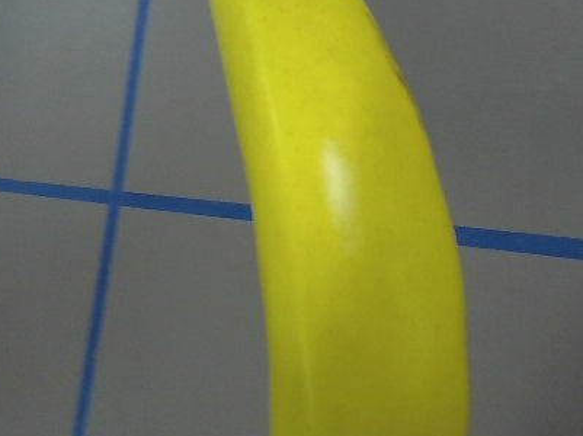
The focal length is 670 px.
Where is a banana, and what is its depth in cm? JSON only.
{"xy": [358, 259], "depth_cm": 10.5}
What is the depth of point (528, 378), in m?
0.325
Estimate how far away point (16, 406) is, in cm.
46.7
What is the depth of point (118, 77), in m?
0.490
